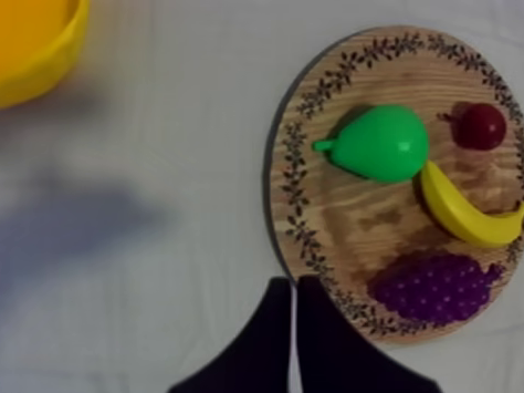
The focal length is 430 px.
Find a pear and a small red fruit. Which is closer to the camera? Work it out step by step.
Pear: pixel (379, 147), depth ≈ 35.3 cm
Small red fruit: pixel (480, 124), depth ≈ 40.2 cm
Depths: 35.3 < 40.2
Closer to the camera: pear
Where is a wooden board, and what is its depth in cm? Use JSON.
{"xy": [348, 221], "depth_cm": 40.6}
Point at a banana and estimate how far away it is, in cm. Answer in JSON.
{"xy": [485, 230], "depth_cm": 40.8}
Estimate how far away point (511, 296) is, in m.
0.471
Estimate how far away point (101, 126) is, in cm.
34.0
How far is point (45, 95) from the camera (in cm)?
32.4
